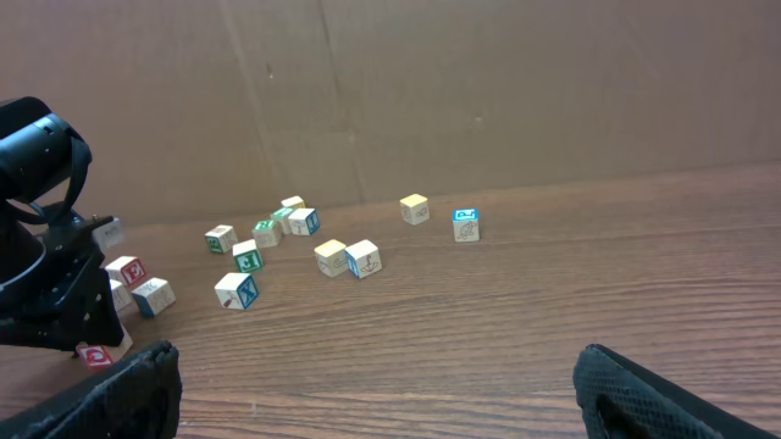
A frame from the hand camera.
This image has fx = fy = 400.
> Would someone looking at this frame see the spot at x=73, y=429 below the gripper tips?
Yes.
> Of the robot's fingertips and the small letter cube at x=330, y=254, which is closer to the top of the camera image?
The small letter cube at x=330, y=254 is nearer the top of the camera image than the robot's fingertips.
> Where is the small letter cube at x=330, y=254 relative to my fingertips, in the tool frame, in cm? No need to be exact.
In the gripper frame, the offset from the fingertips to the small letter cube at x=330, y=254 is 7 cm to the left, 16 cm down and 33 cm forward.
